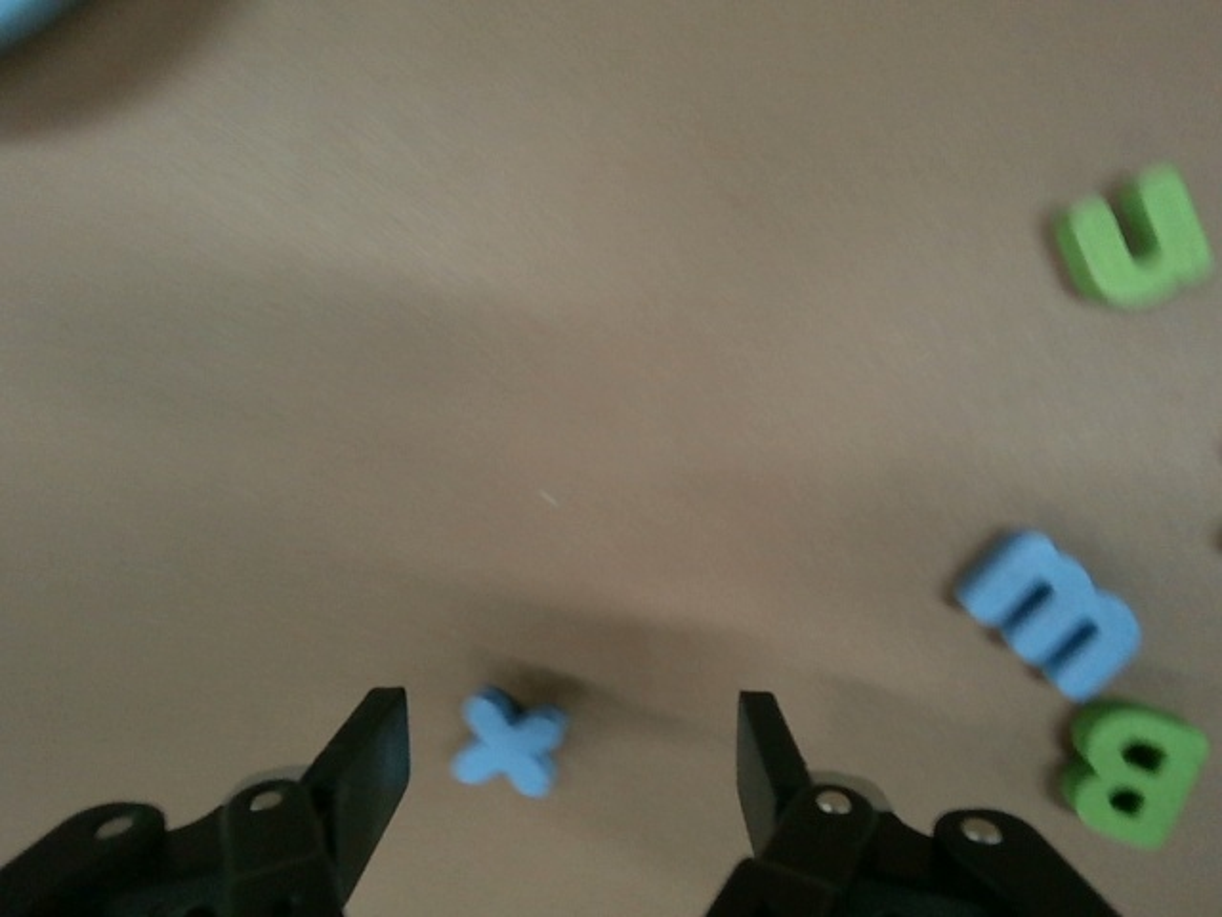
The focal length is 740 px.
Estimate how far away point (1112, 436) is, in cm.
16.7
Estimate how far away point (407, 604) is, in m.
0.190
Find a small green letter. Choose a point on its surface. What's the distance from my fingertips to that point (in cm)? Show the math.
Where the fingertips would meet: pixel (570, 746), depth ≈ 16.4 cm
Small green letter: pixel (1131, 782), depth ≈ 16.9 cm
Ahead = object depth - fingertip depth = 16.9 - 16.4 = 0.5 cm
Right of the fingertips ≈ 12.9 cm
Down from the fingertips ≈ 1.0 cm
Straight-line distance = √(ahead² + right² + down²) = √(0.5² + 12.9² + 1.0²) = 12.9 cm
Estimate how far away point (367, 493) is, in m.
0.187
